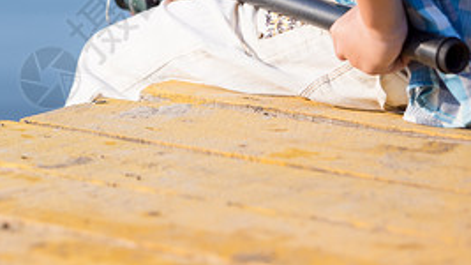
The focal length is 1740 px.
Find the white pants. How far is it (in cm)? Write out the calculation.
Position in the image: (230, 53)
Endpoints: (85, 46), (406, 75)
Span in pixels = √((406 - 85)² + (75 - 46)²) = 322 px
True span ≈ 37.8 cm
Depth = focal length · true span / span in pixels = 1740 · 37.8 / 322 = 204.3 cm
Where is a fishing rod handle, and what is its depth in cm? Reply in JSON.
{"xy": [311, 11], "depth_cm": 183.2}
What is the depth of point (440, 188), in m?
1.604
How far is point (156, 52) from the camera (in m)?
2.079
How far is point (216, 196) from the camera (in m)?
1.568
